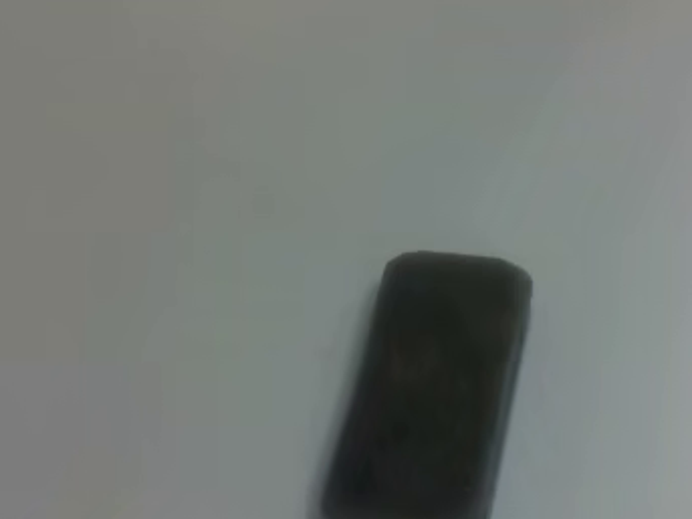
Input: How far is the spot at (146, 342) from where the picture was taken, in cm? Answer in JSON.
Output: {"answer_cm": 45}
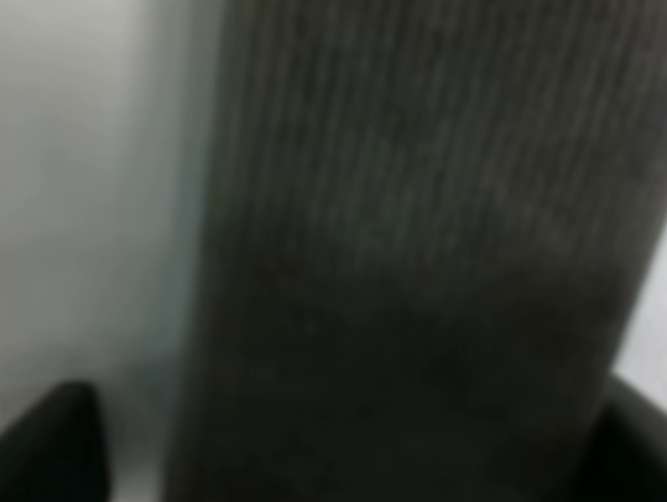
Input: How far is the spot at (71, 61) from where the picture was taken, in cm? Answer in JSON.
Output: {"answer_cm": 9}
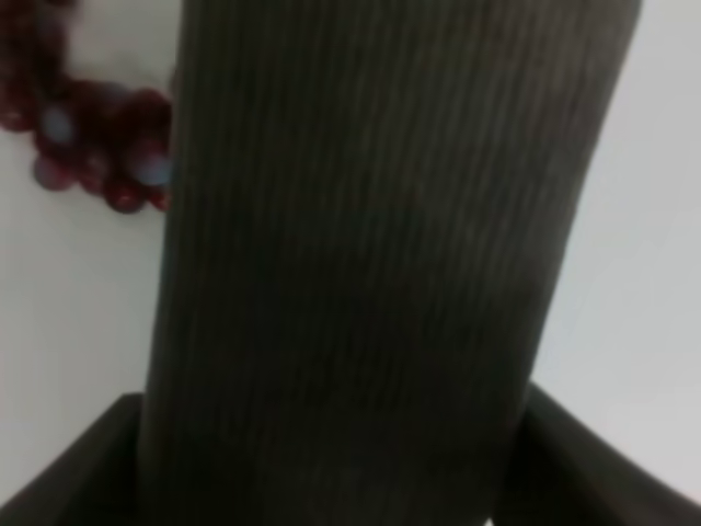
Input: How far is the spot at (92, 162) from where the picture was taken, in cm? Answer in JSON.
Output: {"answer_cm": 29}
